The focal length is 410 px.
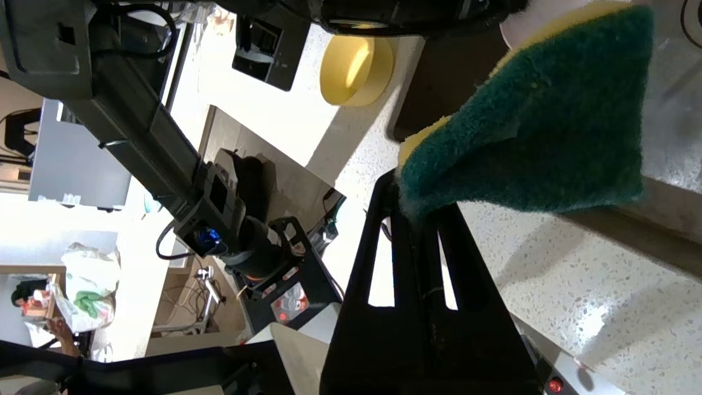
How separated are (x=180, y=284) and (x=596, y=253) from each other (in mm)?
3596

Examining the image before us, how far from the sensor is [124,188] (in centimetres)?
178.4

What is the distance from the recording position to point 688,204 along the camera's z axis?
0.441 m

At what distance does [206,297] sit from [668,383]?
10.797 ft

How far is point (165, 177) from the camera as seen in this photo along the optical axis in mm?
501

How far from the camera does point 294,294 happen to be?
0.659 meters

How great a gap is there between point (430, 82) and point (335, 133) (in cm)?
16.4

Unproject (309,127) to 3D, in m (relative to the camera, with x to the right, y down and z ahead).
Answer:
(-0.071, -0.117, 0.696)

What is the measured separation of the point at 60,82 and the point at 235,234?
0.293m

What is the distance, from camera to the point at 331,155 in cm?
63.5

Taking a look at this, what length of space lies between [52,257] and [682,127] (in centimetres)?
379.3

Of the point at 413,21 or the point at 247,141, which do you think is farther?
the point at 247,141

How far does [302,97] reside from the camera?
728mm

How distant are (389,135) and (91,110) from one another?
1.087ft

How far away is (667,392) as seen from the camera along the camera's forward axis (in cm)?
27.4

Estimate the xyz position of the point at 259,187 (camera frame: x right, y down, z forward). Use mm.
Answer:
(-579, -67, 2629)

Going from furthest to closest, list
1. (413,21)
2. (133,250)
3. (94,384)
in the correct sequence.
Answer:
(133,250)
(413,21)
(94,384)

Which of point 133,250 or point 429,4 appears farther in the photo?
point 133,250

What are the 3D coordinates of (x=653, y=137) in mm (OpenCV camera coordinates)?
(365, -73, 473)

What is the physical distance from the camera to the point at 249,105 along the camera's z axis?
2.941ft

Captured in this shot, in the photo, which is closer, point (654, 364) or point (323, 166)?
point (654, 364)

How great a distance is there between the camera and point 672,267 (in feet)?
0.926

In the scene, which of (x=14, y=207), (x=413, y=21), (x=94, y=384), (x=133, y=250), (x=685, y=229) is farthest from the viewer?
(x=14, y=207)
